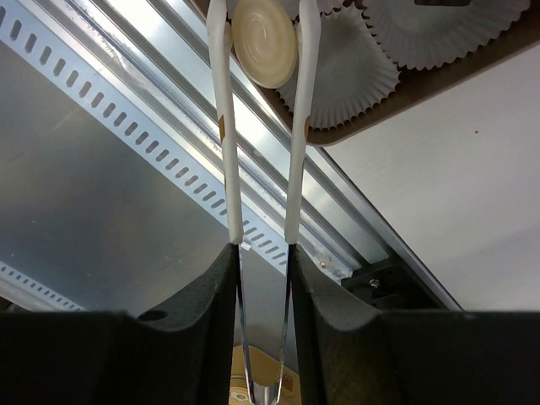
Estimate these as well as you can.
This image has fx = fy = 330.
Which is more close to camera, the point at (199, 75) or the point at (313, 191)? The point at (199, 75).
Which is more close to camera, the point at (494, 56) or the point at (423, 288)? The point at (494, 56).
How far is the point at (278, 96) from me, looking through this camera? 19.7 cm.
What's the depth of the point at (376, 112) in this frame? 18.6 cm.
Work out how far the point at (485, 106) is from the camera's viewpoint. 21.4 cm.
